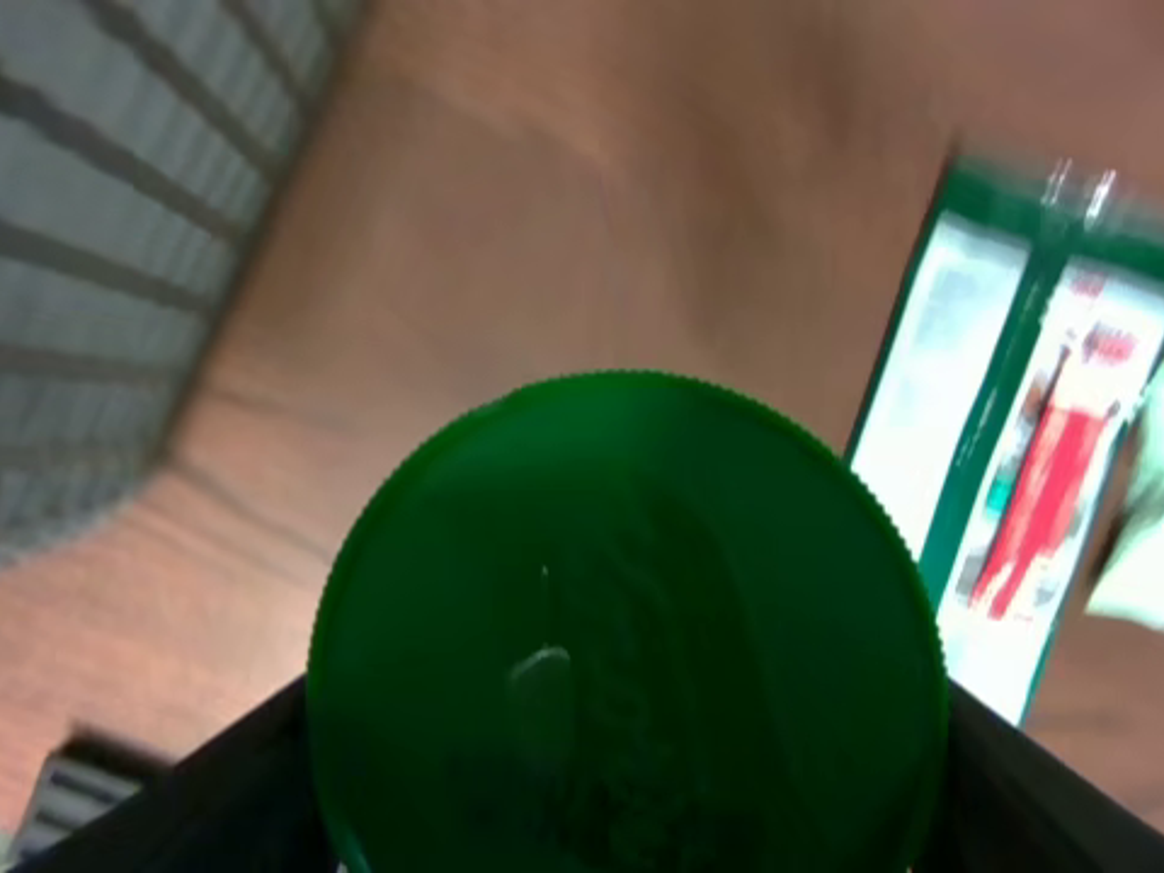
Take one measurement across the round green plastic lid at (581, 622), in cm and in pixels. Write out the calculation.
Physical size ≈ 6.2 cm
Edge pixels: (318, 622), (932, 622)
Size in the image = 932 - 318 = 614 px
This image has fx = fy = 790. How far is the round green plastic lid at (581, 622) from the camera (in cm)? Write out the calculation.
Distance from the camera = focal length · physical size / size in the image = 790 · 6.2 / 614 = 8.0 cm
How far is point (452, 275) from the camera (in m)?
0.42
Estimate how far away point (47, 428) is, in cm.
30.3
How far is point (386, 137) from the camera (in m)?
0.42
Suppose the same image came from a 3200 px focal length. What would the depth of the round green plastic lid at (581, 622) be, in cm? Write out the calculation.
Distance from the camera = focal length · physical size / size in the image = 3200 · 6.2 / 614 = 32.3 cm
